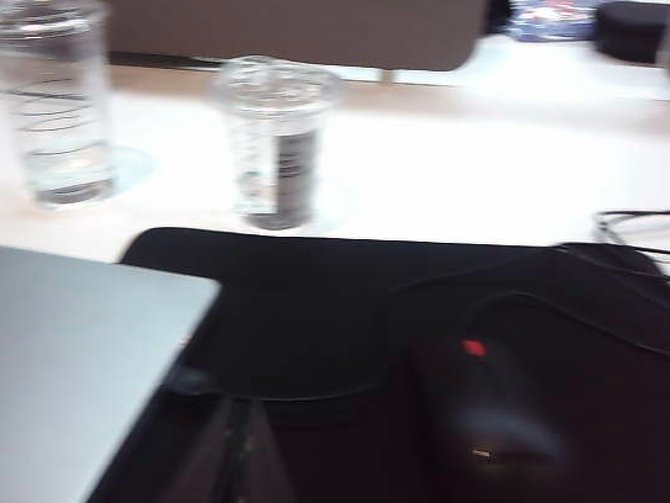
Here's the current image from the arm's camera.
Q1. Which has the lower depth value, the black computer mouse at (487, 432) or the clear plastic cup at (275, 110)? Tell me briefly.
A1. the black computer mouse

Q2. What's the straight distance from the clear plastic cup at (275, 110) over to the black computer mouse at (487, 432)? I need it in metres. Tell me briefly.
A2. approx 0.21 metres

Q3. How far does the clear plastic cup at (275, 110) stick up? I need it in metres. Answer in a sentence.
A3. Its top is 0.11 metres up.

